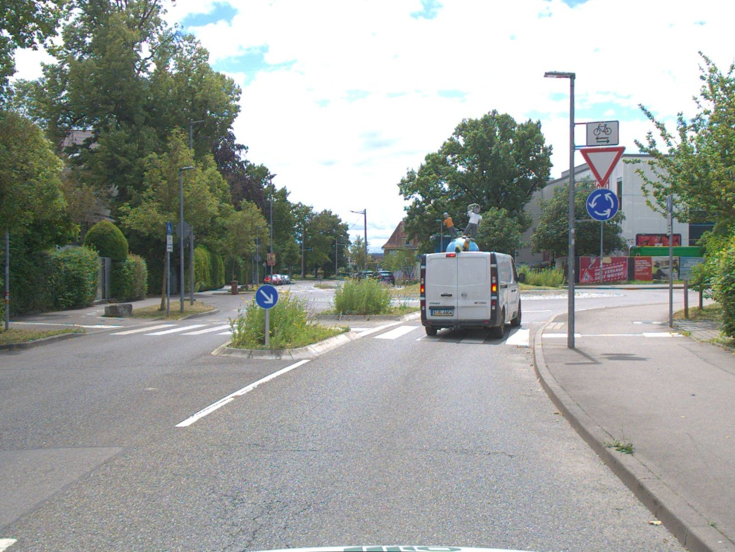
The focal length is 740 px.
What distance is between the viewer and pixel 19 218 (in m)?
16.3

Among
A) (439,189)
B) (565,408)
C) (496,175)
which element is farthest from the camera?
(439,189)

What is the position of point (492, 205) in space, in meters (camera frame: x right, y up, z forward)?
(12.19, 6.54, 72.62)

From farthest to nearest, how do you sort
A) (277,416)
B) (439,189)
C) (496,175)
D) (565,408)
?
(439,189) > (496,175) > (565,408) > (277,416)

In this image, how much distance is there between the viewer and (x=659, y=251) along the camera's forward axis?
57647 mm

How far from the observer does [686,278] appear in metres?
21.1

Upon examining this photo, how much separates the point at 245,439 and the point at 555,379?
5.08 metres

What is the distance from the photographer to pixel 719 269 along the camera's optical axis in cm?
1431

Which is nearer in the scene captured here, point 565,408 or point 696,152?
point 565,408

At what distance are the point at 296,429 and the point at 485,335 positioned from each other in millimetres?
11170

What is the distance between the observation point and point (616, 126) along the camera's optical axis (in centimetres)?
1412

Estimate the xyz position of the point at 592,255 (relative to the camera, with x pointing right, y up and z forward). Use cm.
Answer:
(1792, 161, 5922)

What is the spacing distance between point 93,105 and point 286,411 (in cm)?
4449

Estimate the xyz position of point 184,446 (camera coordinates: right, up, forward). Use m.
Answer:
(-1.58, -1.41, 6.43)

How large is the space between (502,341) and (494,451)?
402 inches

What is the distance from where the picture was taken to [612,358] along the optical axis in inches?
484

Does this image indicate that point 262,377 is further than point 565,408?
Yes

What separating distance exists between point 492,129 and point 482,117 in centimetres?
151

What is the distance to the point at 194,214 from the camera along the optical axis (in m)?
29.1

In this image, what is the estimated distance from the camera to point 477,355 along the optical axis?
1385 cm

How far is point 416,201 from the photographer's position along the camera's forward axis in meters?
78.0

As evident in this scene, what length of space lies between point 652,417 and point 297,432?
3.52 metres

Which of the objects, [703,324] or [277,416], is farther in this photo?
[703,324]
